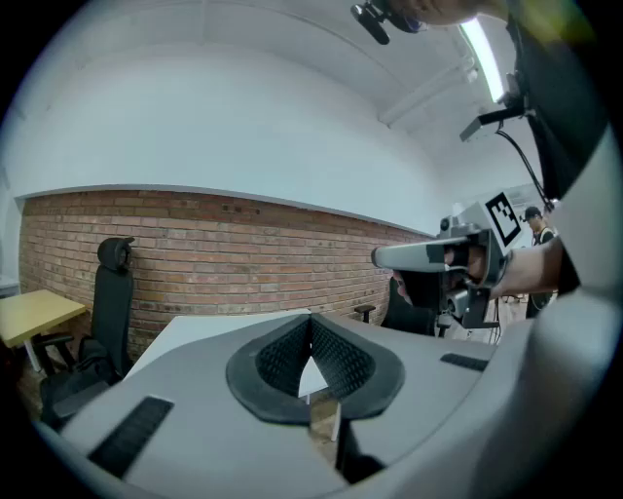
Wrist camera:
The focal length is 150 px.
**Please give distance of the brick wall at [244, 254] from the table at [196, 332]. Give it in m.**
It's about 0.474 m.

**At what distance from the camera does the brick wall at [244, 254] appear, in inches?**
Roughly 31.8 in from the viewpoint.

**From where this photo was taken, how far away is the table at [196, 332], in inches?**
It's 19.7 in away.

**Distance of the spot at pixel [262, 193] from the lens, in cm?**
The depth is 74.2 cm.

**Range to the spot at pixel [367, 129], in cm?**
That's 129.6 cm.

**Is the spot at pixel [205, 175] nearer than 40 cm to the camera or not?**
no

